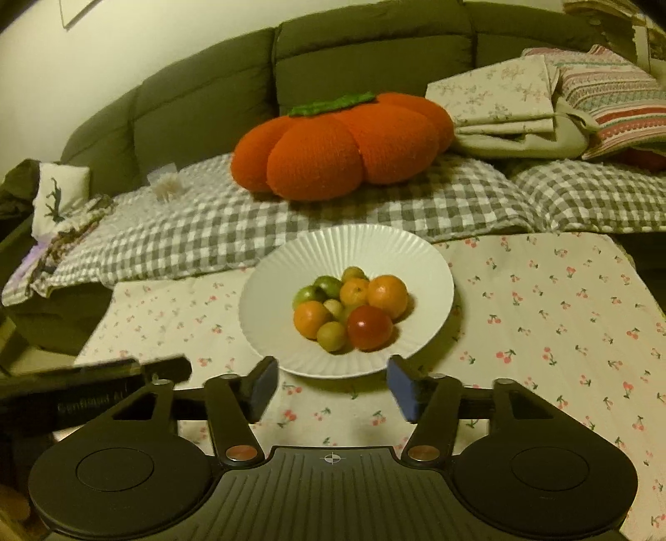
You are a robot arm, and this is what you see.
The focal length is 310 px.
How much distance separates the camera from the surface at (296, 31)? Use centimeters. The depth is 70.9 centimeters.
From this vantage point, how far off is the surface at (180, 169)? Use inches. Its depth is about 35.7 inches.
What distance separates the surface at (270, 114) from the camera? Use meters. Around 0.821 meters.
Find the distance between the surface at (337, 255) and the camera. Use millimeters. 370 millimeters from the camera.
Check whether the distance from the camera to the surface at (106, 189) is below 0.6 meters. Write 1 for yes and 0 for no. 0
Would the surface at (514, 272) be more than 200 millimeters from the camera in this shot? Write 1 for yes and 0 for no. 1
